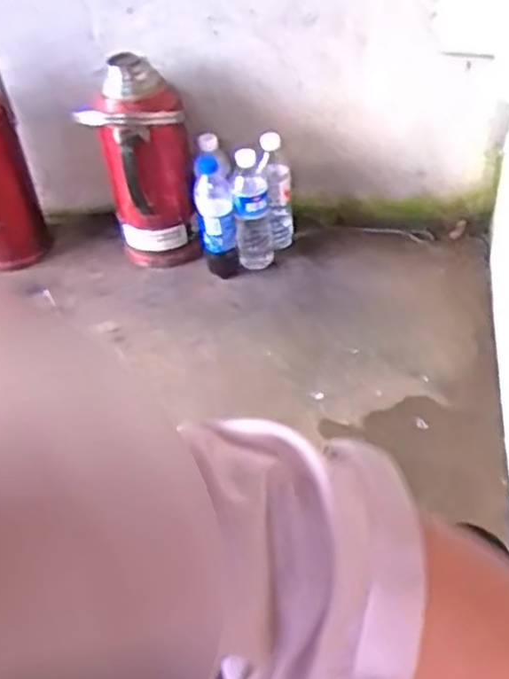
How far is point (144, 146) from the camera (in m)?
1.173
